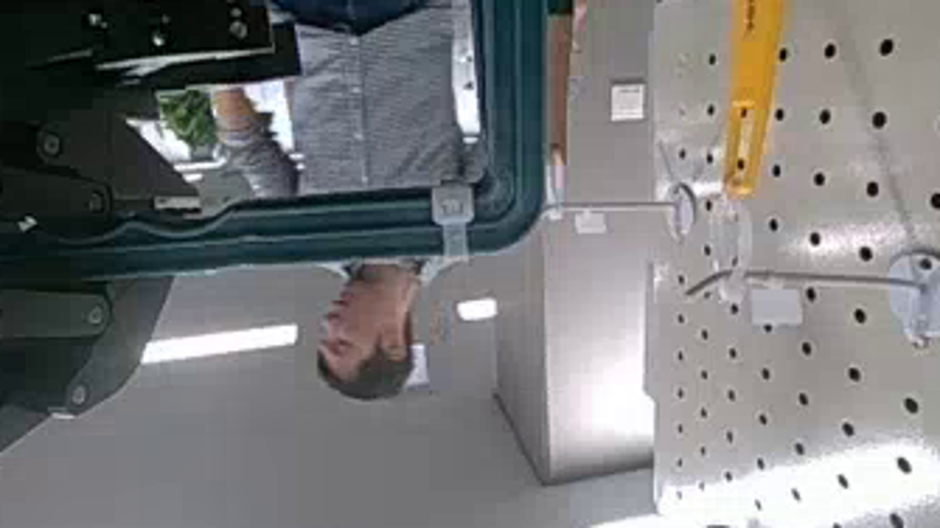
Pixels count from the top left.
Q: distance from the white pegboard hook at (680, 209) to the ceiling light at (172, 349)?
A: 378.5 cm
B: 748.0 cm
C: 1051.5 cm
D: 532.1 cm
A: A
